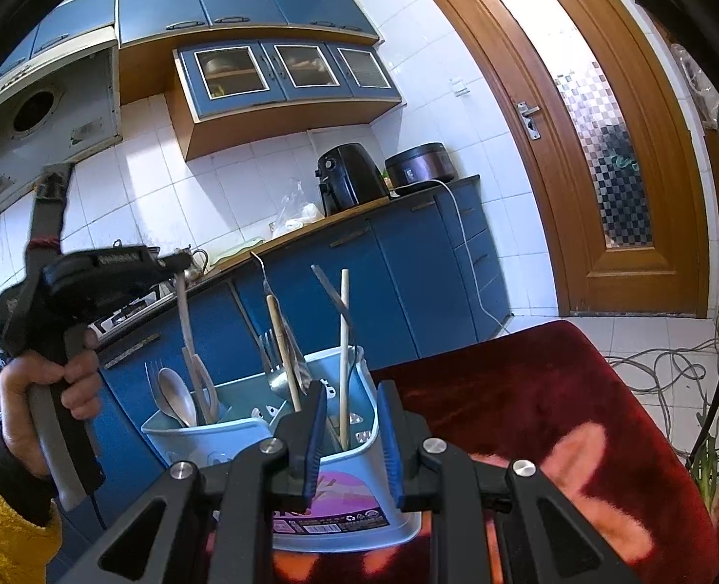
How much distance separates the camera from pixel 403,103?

141.0 cm

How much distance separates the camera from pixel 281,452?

7.4 cm

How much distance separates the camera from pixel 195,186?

104.7 cm

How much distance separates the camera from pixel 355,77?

119.5 cm

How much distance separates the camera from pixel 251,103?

88.3 cm

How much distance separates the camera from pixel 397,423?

9.0 cm

